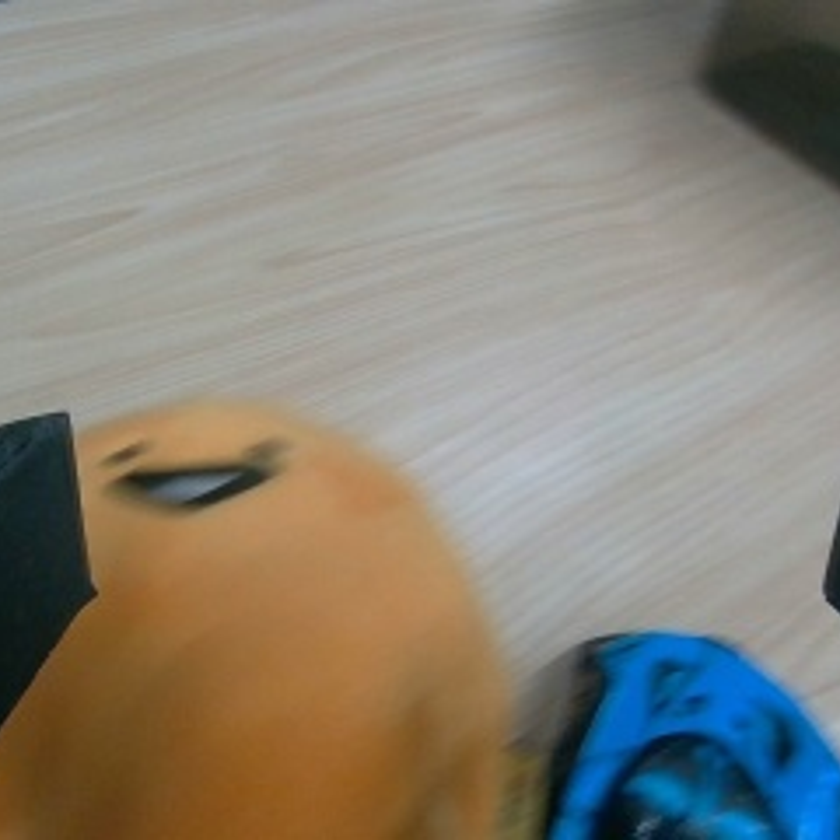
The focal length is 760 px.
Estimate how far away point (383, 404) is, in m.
0.268
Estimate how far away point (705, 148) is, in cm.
38.1
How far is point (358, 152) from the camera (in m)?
0.355
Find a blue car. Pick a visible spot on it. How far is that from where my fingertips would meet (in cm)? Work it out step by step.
Where the fingertips would meet: pixel (449, 470), depth ≈ 11.4 cm
Blue car: pixel (691, 757), depth ≈ 18.2 cm
Forward = object depth - fingertip depth = 18.2 - 11.4 = 6.8 cm
Right of the fingertips ≈ 6.4 cm
Down from the fingertips ≈ 7.4 cm
Distance = sqrt(forward^2 + right^2 + down^2) = sqrt(6.8^2 + 6.4^2 + 7.4^2) = 11.9 cm
